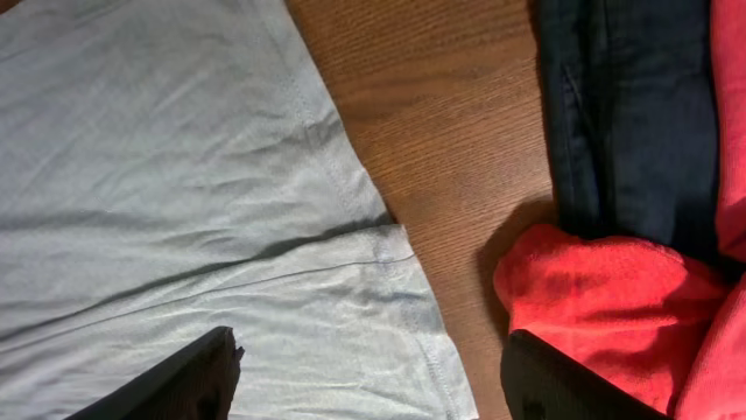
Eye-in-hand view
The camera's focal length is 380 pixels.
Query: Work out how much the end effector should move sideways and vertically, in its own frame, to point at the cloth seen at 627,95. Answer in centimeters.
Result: right 11.3 cm and up 4.8 cm
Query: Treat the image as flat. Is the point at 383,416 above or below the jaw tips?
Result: below
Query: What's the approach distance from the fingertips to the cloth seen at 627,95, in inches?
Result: 4.0 in
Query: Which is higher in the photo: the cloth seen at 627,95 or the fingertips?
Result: the cloth seen at 627,95
